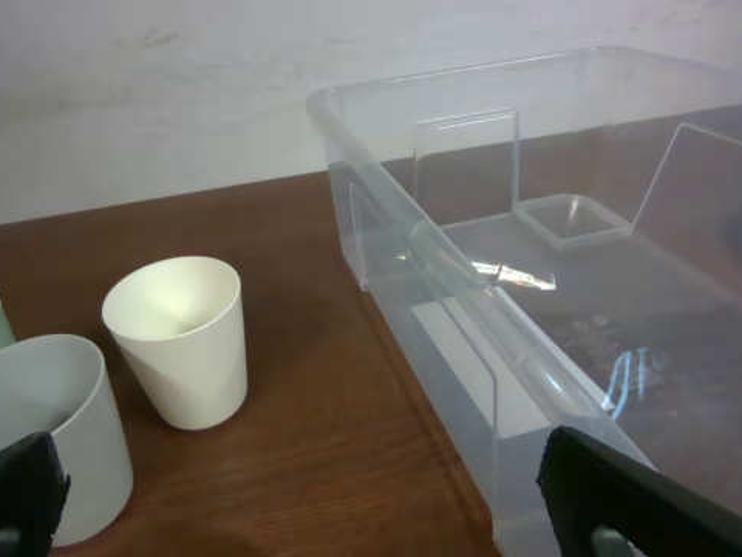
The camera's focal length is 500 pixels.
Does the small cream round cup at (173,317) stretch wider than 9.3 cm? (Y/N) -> N
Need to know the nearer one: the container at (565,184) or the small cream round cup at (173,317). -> the small cream round cup
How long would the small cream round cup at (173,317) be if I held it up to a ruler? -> 9.9 cm
